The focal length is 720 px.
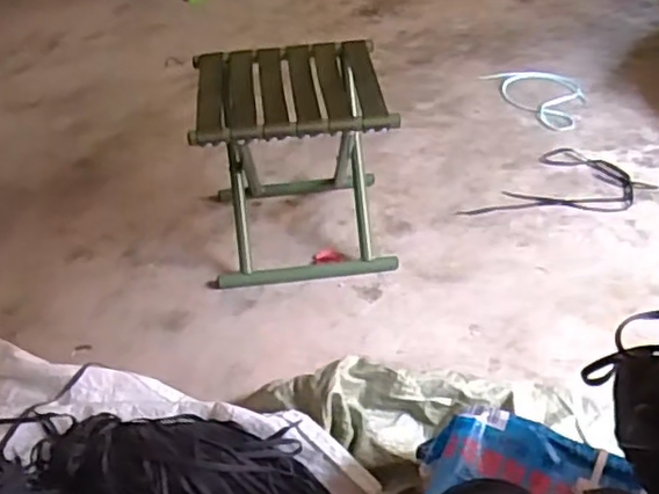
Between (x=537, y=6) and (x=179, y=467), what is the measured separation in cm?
173.5

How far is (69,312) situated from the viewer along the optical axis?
1.195 metres

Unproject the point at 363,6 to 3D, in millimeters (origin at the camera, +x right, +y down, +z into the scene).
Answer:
(102, -718, 2130)

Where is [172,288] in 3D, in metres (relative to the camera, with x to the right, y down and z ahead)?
(-0.271, 0.071, 1.233)

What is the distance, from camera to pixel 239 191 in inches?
48.17

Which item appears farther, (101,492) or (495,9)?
(495,9)

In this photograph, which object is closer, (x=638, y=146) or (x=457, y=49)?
(x=638, y=146)

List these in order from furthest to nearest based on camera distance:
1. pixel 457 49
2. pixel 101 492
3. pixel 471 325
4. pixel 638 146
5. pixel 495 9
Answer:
pixel 495 9 → pixel 457 49 → pixel 638 146 → pixel 471 325 → pixel 101 492

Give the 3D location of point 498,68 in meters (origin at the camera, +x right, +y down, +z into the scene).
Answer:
(0.415, -0.438, 1.757)

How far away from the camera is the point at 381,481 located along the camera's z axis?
862 mm

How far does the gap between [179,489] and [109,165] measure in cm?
87.7

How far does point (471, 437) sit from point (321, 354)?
39.8cm

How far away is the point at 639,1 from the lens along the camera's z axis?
6.743ft

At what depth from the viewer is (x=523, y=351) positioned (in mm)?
1073

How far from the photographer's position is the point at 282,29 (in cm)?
205.8

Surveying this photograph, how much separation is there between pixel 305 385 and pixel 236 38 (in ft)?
4.566

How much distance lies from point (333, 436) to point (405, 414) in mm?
98

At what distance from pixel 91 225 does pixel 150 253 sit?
156 millimetres

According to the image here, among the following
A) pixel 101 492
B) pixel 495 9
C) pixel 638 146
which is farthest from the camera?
pixel 495 9

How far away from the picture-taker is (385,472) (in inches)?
34.44

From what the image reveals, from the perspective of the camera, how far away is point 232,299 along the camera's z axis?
1.203 meters

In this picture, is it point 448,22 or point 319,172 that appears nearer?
point 319,172

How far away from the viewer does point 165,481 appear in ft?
2.608
